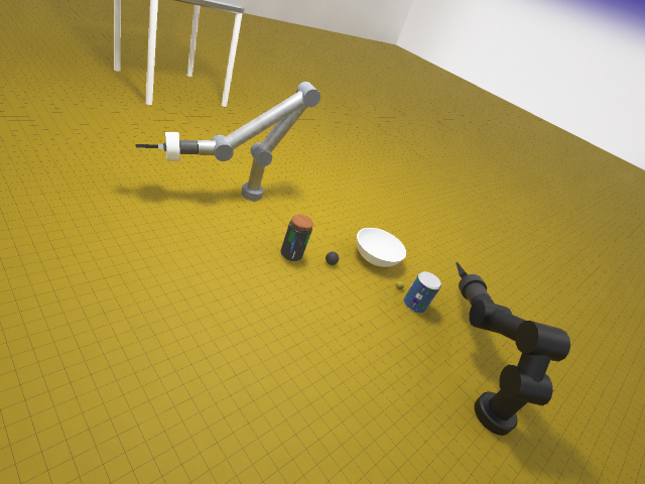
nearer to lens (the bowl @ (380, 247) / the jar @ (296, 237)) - The jar
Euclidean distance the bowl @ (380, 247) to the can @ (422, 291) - 29 cm
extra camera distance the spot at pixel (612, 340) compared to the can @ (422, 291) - 26 cm
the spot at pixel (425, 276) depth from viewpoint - 116 cm
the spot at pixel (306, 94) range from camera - 122 cm
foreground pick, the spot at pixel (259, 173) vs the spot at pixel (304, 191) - The spot at pixel (259, 173)
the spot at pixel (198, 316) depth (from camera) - 93 cm
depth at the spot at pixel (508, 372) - 90 cm
